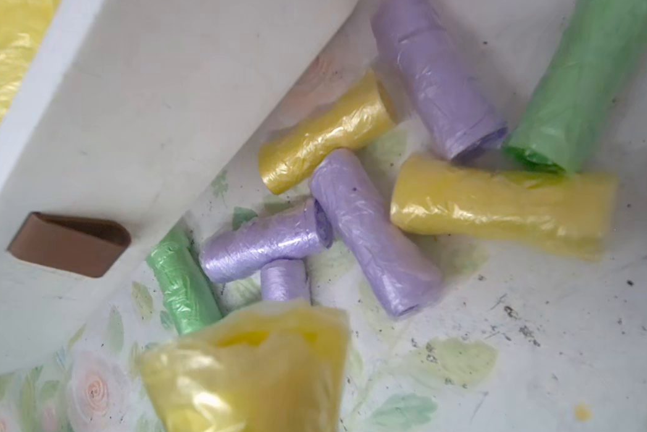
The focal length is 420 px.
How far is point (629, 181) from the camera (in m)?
0.22
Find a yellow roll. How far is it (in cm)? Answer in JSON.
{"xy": [548, 211], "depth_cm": 20.8}
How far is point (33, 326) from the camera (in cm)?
19.1
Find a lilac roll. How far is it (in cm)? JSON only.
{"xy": [404, 278], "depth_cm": 24.3}
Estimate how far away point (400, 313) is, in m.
0.25
